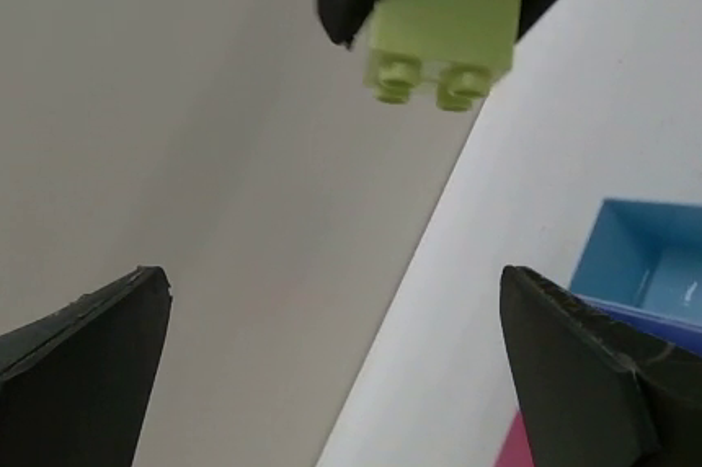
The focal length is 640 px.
(1) The yellow-green lego located at x=444, y=22 closer than 3cm to the fingertips? Answer yes or no.
Solution: No.
